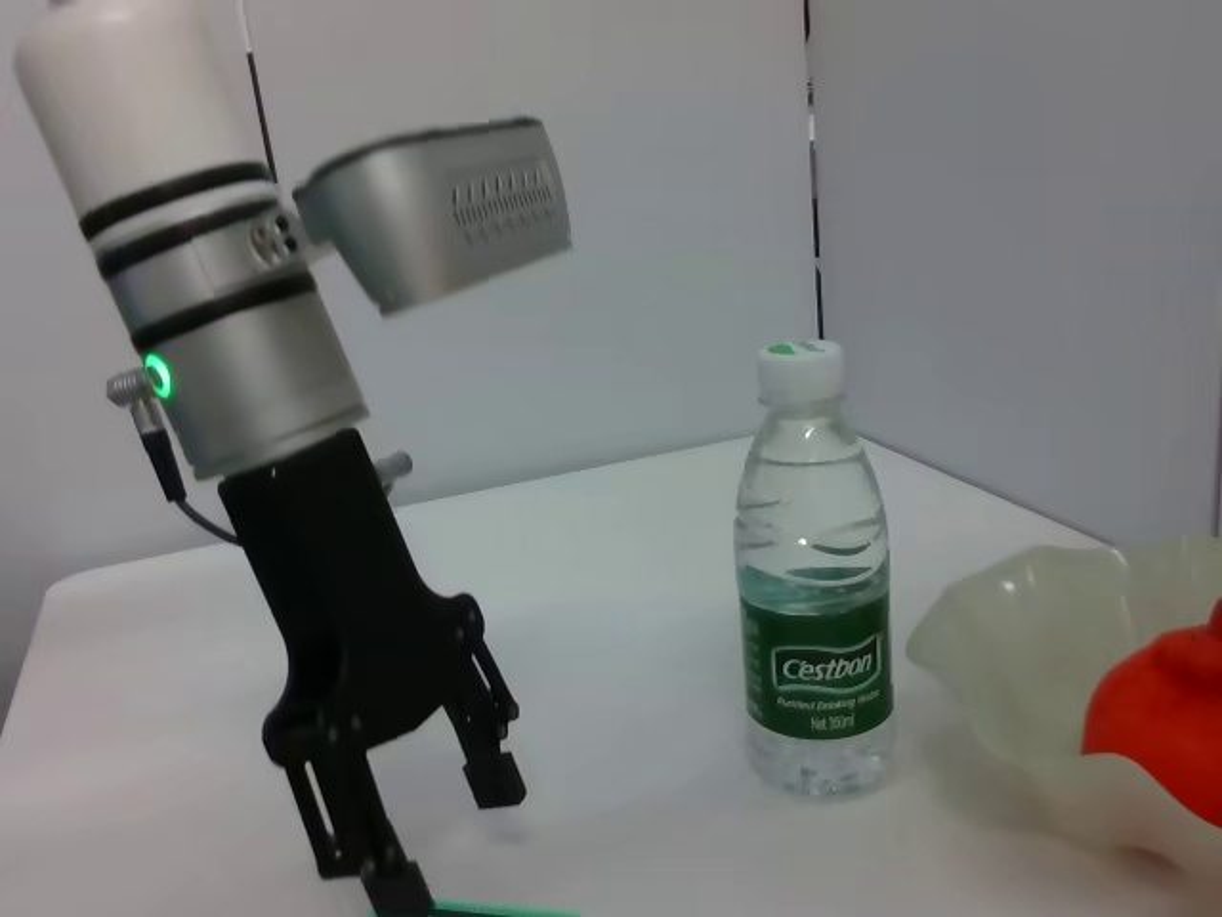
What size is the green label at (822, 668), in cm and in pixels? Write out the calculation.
Actual size: about 5.5 cm
Edges: (747, 672), (888, 665)
Size in pixels = sqrt((888 - 747)^2 + (672 - 665)^2) = 141 px
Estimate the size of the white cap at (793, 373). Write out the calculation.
Actual size: about 3.1 cm
Edges: (758, 376), (842, 369)
Size in pixels = sqrt((842 - 758)^2 + (376 - 369)^2) = 84 px
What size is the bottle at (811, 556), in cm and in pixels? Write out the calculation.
Actual size: about 18.0 cm
Edges: (799, 341), (826, 795)
Size in pixels = sqrt((826 - 799)^2 + (795 - 341)^2) = 455 px
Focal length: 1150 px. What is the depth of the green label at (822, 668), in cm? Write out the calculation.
Distance from the camera = focal length * actual size / size in pixels = 1150 * 5.5 / 141 = 44.9 cm
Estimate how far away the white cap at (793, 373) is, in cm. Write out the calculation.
Distance from the camera = focal length * actual size / size in pixels = 1150 * 3.1 / 84 = 42.4 cm
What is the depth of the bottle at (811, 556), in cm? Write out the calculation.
Distance from the camera = focal length * actual size / size in pixels = 1150 * 18.0 / 455 = 45.5 cm
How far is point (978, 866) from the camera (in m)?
0.42
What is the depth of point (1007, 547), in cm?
68.8
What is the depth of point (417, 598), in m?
0.37
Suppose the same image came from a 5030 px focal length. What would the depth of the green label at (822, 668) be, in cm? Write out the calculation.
Distance from the camera = focal length * actual size / size in pixels = 5030 * 5.5 / 141 = 196.2 cm
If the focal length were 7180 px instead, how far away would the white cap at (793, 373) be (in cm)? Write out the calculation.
Distance from the camera = focal length * actual size / size in pixels = 7180 * 3.1 / 84 = 265.0 cm
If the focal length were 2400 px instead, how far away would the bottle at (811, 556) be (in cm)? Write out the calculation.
Distance from the camera = focal length * actual size / size in pixels = 2400 * 18.0 / 455 = 94.9 cm
